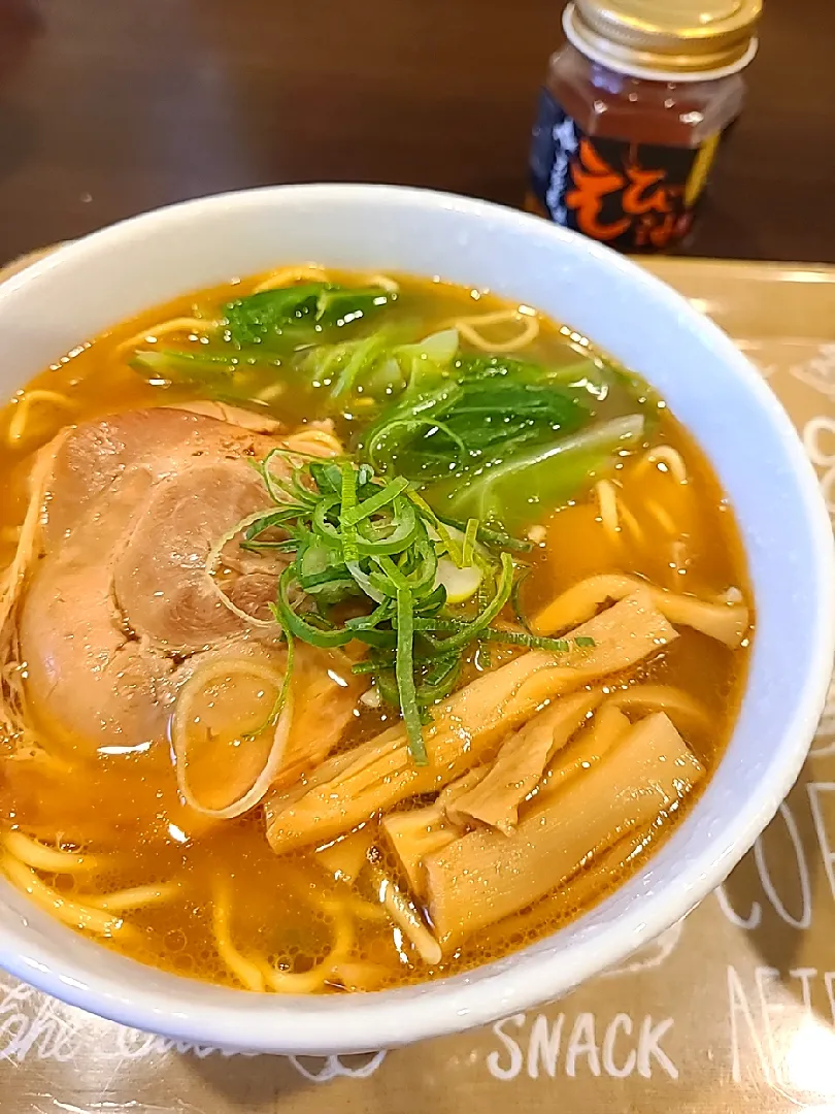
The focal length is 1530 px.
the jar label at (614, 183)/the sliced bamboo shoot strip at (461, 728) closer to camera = The sliced bamboo shoot strip.
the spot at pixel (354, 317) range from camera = 40.1 centimeters.
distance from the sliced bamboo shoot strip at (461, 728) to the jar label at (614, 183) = 18.0 centimeters.
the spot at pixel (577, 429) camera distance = 38.4 centimeters.
